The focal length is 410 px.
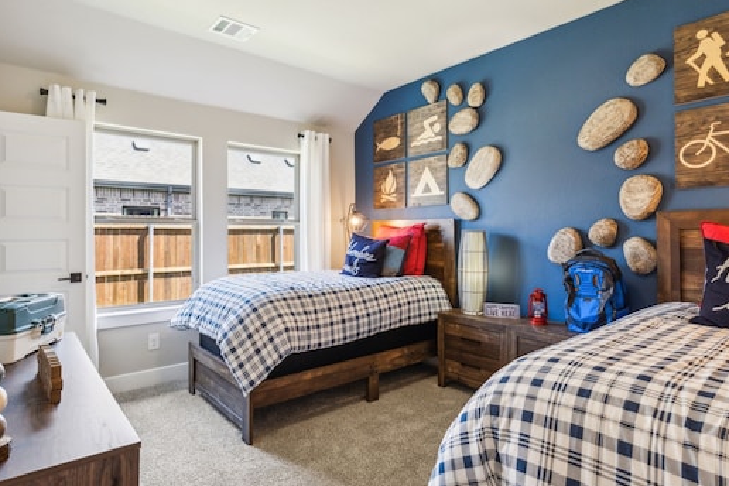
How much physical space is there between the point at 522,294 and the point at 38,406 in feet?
10.0

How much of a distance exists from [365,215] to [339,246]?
0.45 meters

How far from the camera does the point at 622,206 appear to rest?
274 cm

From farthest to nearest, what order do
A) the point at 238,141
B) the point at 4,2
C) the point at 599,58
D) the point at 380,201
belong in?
the point at 380,201 → the point at 238,141 → the point at 599,58 → the point at 4,2

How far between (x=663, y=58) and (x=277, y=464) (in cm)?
321

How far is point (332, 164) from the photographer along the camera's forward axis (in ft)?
14.7

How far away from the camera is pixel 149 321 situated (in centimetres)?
319

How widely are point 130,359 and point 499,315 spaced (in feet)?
9.28

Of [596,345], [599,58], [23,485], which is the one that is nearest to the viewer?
[23,485]

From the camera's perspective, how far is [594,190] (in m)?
2.89

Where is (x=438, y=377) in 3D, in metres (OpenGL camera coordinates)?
(0.56, -1.04, -3.28)

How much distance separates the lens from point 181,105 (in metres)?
3.36

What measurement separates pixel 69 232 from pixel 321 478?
228cm

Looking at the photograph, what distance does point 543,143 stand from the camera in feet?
10.3

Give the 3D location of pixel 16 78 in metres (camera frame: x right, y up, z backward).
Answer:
(-2.38, 1.13, -2.61)

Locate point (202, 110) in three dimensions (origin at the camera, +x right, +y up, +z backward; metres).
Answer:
(-1.42, 1.16, -3.48)

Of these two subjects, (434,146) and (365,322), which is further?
(434,146)

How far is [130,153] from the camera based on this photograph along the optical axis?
10.6 feet

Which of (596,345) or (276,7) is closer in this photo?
(596,345)

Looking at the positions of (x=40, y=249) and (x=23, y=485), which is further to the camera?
(x=40, y=249)

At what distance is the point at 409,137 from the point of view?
407 centimetres

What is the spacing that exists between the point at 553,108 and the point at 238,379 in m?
2.83

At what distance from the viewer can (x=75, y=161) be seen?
8.81 feet
